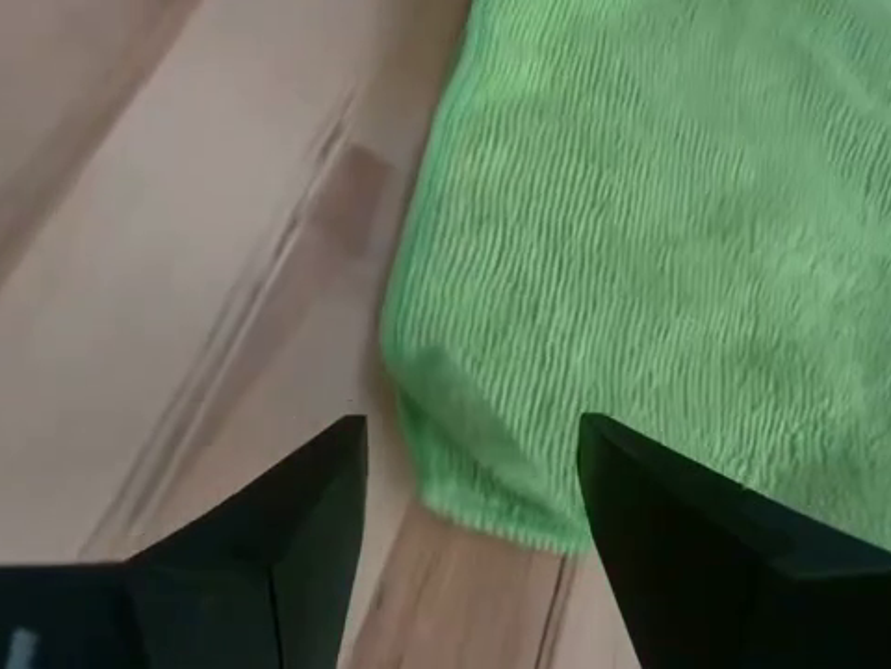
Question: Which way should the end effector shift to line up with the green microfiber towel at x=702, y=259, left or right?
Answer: right

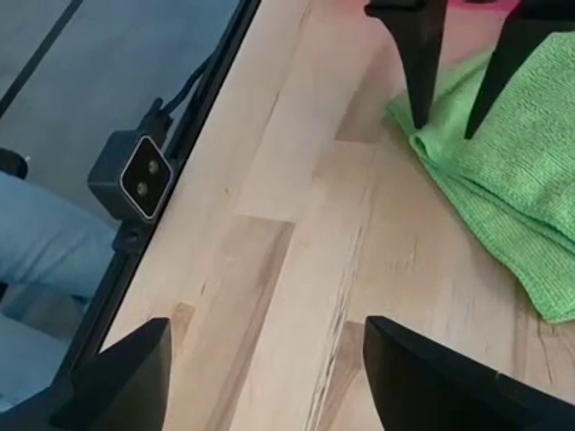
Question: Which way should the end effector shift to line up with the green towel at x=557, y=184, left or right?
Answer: right

